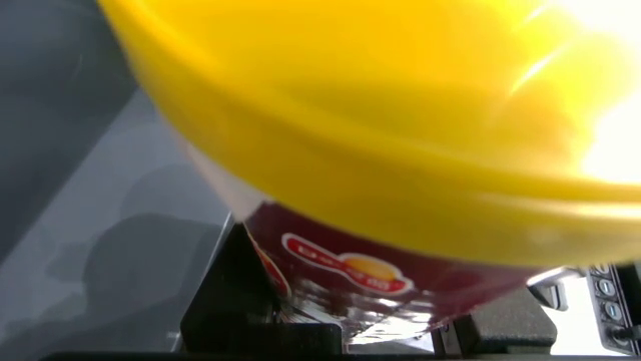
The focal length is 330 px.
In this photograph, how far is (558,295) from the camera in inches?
15.60

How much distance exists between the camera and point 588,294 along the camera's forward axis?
0.415 meters
